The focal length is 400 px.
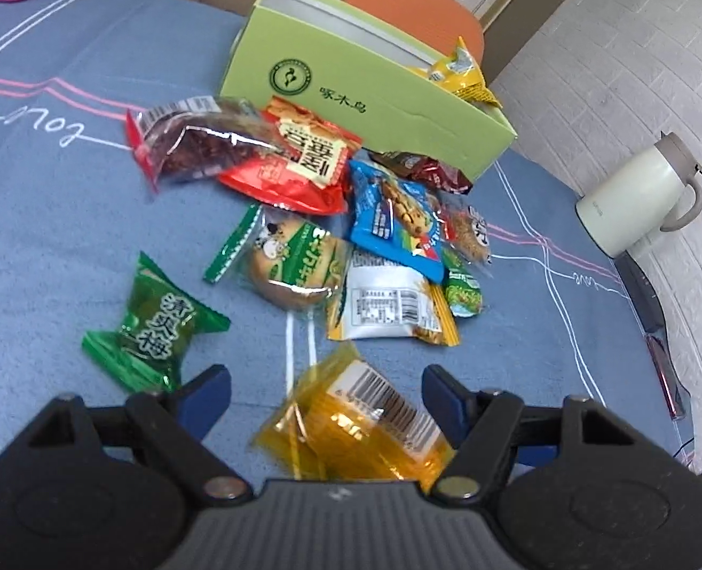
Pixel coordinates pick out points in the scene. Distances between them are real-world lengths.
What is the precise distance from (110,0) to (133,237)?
36.0 cm

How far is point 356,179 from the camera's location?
281 mm

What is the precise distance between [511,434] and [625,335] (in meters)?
0.562

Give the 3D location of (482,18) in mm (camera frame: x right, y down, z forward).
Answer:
(411, -816, 979)

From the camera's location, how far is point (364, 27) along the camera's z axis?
15.74 inches

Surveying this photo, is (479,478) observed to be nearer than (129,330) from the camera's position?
Yes

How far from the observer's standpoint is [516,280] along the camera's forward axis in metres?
0.381

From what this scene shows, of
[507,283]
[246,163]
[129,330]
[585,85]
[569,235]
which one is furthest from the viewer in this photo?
[585,85]

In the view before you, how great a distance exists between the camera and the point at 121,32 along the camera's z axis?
0.286 m

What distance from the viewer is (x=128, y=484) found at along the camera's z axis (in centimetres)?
5.5

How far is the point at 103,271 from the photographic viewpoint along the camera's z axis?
174mm

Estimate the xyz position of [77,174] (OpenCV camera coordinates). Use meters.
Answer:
(-0.164, -0.066, 0.192)

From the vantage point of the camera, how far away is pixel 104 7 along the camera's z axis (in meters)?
0.297

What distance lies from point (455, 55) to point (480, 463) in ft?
1.436

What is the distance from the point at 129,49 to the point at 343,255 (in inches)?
11.16

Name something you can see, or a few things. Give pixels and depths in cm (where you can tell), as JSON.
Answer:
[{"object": "green candy", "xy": [154, 325], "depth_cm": 14.9}, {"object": "white jug", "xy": [640, 198], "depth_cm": 56.0}, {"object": "open green box", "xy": [368, 96], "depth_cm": 32.3}, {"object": "yellow snack packet", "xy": [358, 426]}]

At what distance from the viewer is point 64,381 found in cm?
13.7

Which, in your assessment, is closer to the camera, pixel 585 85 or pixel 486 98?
pixel 486 98
